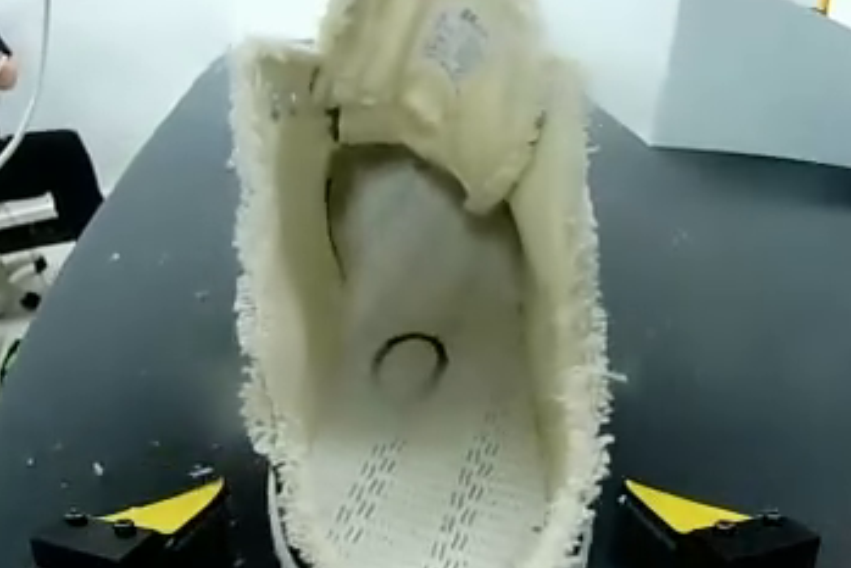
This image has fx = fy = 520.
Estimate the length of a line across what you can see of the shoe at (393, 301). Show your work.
Real span ≈ 7.5 cm
Edge pixels: (240, 311), (598, 288)
Span in pixels = √((598 - 240)² + (311 - 288)²) = 359 px
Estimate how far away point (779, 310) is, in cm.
20.4
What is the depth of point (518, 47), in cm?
12.8
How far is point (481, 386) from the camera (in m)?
0.15
